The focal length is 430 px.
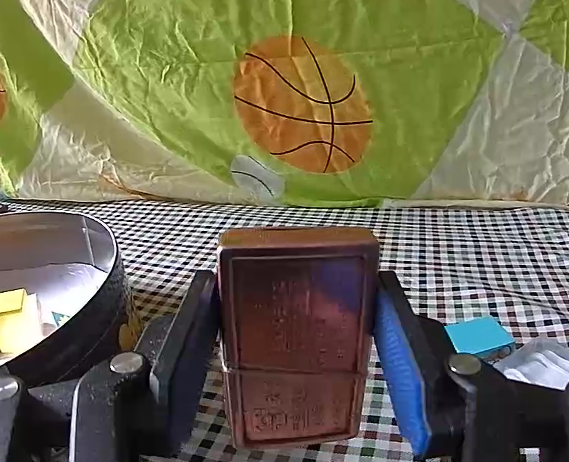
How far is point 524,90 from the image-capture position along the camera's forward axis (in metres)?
0.40

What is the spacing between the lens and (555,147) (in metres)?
0.42

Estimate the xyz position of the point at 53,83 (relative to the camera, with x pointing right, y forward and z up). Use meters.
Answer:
(-0.326, 0.507, 0.195)

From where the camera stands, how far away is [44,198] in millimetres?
568

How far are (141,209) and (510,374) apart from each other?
0.48 metres

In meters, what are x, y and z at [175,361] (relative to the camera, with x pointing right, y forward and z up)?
(-0.022, 0.083, -0.027)

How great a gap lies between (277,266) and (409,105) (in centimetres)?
38.1

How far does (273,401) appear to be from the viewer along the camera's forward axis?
121mm

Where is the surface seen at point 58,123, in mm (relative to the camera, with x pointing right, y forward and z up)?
(-321, 529, 142)

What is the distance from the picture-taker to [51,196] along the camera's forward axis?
1.865 ft

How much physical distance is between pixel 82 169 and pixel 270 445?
53.3 cm

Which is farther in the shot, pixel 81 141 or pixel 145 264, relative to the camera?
pixel 81 141

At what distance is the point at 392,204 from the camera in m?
0.50

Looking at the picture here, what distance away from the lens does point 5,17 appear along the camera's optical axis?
47.2 centimetres

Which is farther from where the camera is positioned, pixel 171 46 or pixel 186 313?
pixel 171 46

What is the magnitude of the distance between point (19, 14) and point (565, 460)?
0.69 metres

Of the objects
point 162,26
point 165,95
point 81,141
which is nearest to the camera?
point 162,26

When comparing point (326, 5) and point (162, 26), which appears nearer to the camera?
point (326, 5)

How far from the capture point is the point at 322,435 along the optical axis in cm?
12.8

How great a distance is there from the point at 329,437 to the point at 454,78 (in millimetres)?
402

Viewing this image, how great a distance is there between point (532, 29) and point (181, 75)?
40.6cm

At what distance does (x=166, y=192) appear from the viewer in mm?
556

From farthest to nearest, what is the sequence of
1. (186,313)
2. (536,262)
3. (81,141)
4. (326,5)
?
(81,141) → (326,5) → (536,262) → (186,313)
